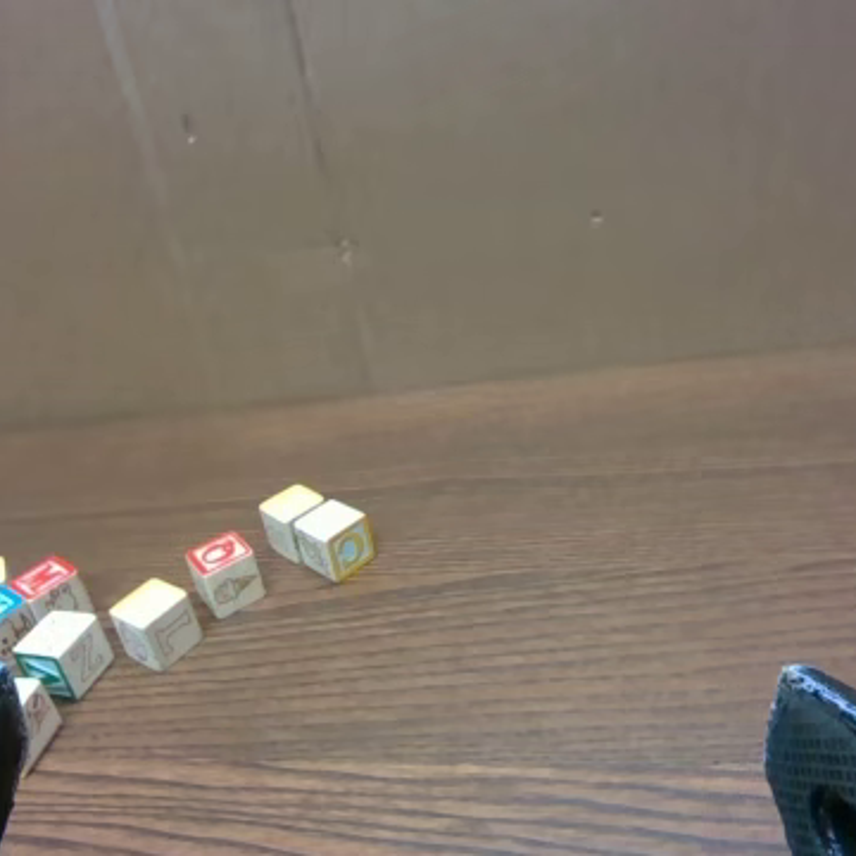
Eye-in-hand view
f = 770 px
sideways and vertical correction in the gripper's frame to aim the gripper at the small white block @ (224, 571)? left by 0.089 m, then down by 0.169 m
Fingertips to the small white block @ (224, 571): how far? approx. 0.329 m
